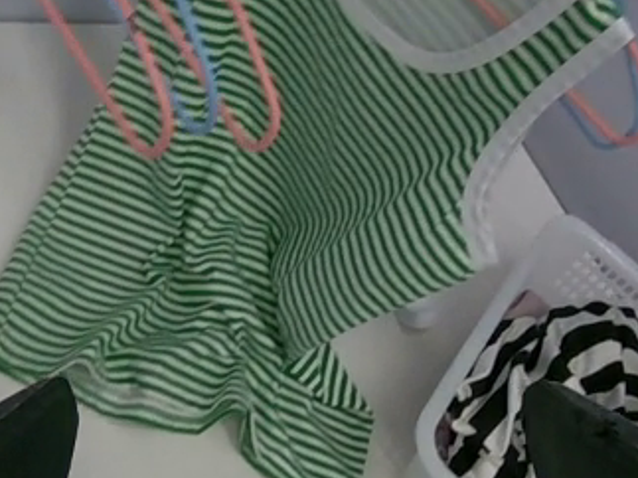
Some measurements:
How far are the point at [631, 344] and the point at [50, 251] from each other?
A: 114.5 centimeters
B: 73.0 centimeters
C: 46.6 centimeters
C
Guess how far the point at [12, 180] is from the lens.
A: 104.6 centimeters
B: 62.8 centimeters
B
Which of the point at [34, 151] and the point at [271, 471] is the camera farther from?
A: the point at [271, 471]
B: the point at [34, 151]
B
